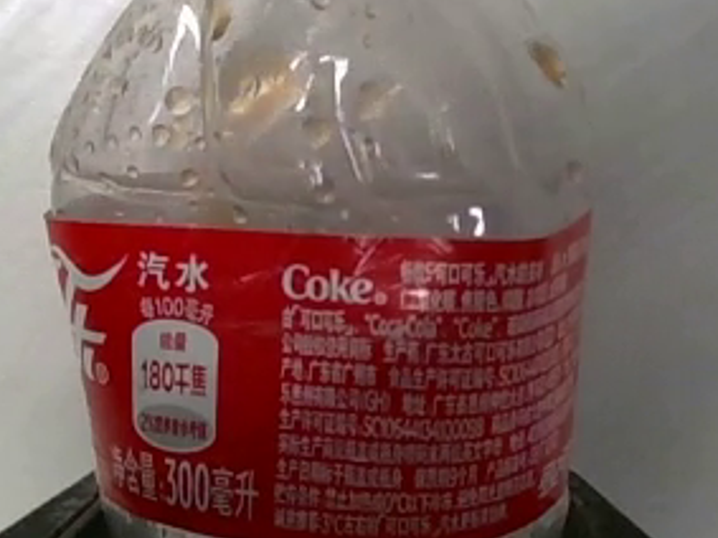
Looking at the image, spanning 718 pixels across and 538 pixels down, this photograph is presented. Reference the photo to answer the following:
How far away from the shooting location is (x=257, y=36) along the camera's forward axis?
0.103 m

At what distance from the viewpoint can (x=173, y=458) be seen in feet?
0.345

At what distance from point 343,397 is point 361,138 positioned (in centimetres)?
2.6

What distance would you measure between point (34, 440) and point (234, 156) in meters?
0.092

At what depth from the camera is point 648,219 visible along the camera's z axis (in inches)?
6.32

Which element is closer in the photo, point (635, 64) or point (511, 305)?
point (511, 305)

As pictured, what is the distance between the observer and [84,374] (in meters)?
0.112

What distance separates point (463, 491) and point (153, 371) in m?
0.035

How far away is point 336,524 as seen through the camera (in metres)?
0.104

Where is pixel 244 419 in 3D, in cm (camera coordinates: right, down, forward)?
(-1.2, 1.6, 10.2)

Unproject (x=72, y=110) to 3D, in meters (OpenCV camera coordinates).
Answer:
(-0.032, -0.017, 0.113)

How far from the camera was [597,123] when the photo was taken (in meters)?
0.157

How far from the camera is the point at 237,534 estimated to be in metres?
0.105

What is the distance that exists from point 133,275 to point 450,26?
41 millimetres

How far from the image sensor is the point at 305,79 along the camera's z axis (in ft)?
0.330

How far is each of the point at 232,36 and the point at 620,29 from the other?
73 millimetres

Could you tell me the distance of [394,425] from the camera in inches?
4.00

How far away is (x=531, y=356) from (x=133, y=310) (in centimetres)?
4.2

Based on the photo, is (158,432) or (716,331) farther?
(716,331)

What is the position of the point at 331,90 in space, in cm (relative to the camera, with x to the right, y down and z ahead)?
(-0.3, -1.7, 10.0)

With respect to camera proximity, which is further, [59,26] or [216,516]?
[59,26]
